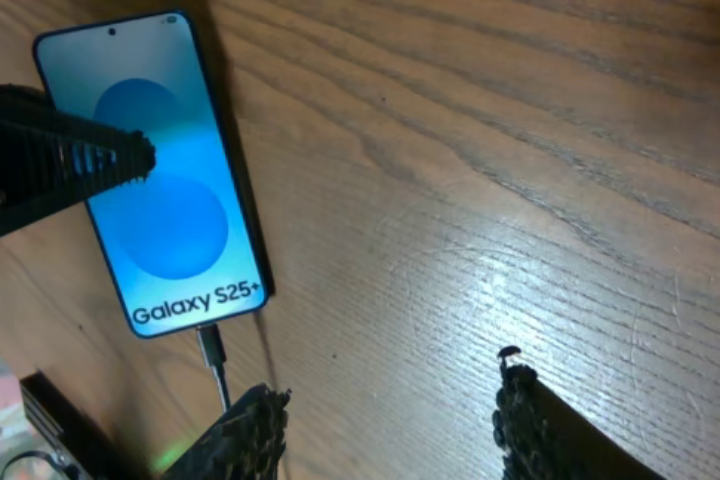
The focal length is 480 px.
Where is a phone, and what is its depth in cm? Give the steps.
Location: (120, 70)
Edge pixels: (109, 22), (214, 319)
Size in pixels = sqrt((214 - 109)^2 + (319 - 22)^2) = 315 px
Real size: about 15.2 cm
Distance from the camera = focal length * real size / size in pixels = 480 * 15.2 / 315 = 23.2 cm
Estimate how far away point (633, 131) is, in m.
0.15
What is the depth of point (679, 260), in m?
0.15
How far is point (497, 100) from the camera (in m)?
0.17
